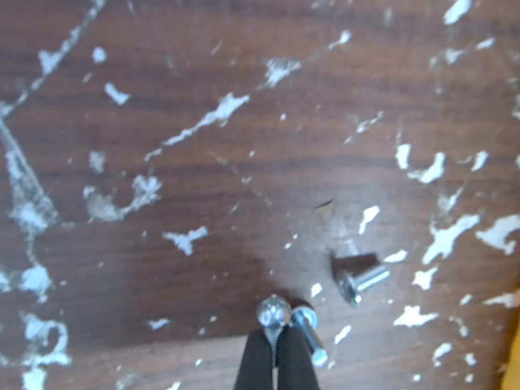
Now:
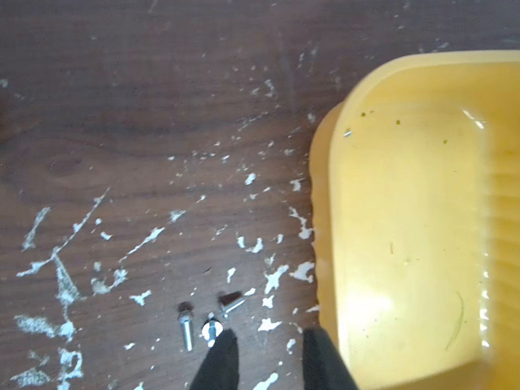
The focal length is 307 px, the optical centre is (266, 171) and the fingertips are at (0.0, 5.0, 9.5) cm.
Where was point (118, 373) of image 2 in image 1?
[135, 365]
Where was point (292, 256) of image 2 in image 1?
[491, 200]
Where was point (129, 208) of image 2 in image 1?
[173, 34]
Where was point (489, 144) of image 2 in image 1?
out of view
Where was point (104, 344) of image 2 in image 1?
[111, 315]
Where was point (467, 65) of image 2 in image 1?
out of view
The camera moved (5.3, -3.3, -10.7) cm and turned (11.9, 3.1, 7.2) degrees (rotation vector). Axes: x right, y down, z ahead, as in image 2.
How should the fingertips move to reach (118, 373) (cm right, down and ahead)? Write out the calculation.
Same point in image 1: (135, 365)
Lens distortion: small
Without the rotation = (135, 365) rotated by (-11.9, -3.1, -7.2) degrees = (123, 497)
Parallax in y = 497 − 373 = 124 px
Pixels from centre = 497 − 171 = 326 px
Depth = (focal length × move down − pixels from centre × move ahead) ÷ parallax = (307 × (-3.3) − 326 × (-10.7)) ÷ 124 = (-1013.1 − (-3488.2)) ÷ 124 = 2475.1 ÷ 124 = 20.0 cm
Right of the camera ≈ -9.7 cm
Down from the camera ≈ 12.4 cm
Offset = (right, down, depth) − fingertips = (-9.7, 12.4, 20.0) − (0.0, 5.0, 9.5) = (-9.7, 7.4, 10.5) cm
Would closing now pinch that exact spot? no
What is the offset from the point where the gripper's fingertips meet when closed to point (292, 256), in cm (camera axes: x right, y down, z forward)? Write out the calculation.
Same point in image 1: (491, 200)
Lens distortion: small
Without the rotation = (491, 200) rotated by (-11.9, -3.1, -7.2) degrees = (479, 236)
Parallax in x = 479 − 292 = 187 px
Pixels from centre = 479 − 266 = 213 px
Depth = (focal length × move right − pixels from centre × move ahead) ÷ parallax = (307 × 5.3 − 213 × (-10.7)) ÷ 187 = (1627.1 − (-2279.1)) ÷ 187 = 3906.2 ÷ 187 = 20.9 cm
Right of the camera ≈ 1.8 cm
Down from the camera ≈ 5.4 cm
Offset = (right, down, depth) − fingertips = (1.8, 5.4, 20.9) − (0.0, 5.0, 9.5) = (1.8, 0.4, 11.4) cm
Would closing now pinch that exact spot? no
